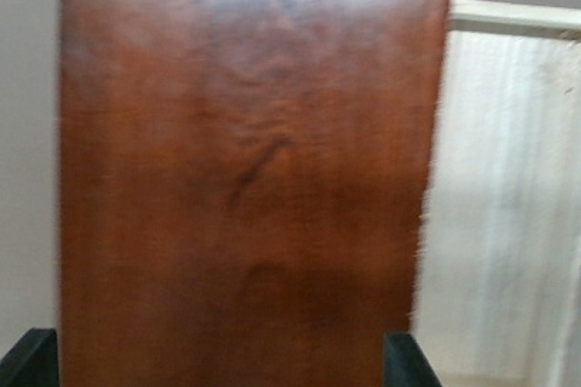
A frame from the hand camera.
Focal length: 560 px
Question: Is the open drawer seen at (523,232) within a radius of 30 cm around the gripper fingertips? True or false?
Answer: false

